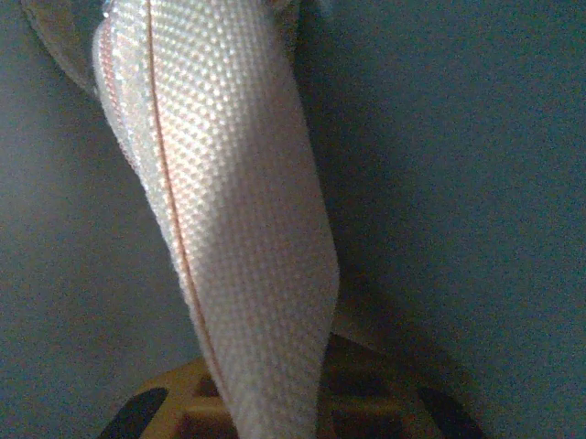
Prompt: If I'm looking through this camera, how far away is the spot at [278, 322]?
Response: 5.0 cm

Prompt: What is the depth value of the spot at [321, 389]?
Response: 6.3 cm

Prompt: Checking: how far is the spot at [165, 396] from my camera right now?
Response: 6.1 cm

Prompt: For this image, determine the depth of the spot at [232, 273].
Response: 4.8 cm

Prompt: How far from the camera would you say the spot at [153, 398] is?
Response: 6.1 cm

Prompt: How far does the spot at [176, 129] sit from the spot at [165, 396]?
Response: 4.5 cm

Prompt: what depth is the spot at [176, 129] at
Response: 4.7 cm

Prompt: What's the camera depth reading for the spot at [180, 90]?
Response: 4.7 cm

